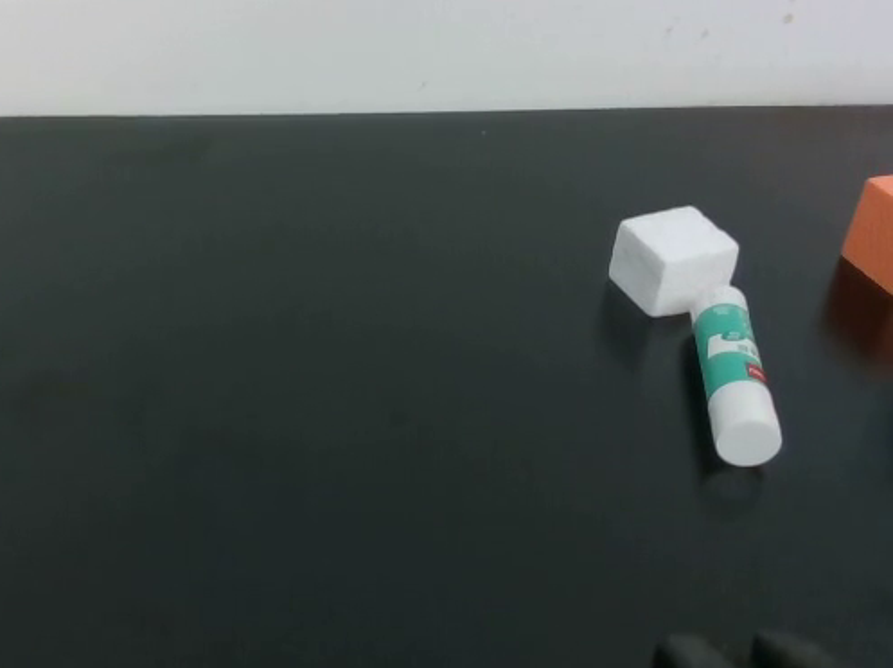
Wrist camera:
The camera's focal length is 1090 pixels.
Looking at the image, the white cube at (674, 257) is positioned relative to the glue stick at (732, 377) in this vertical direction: up.
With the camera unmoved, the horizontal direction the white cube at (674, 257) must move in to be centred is left.
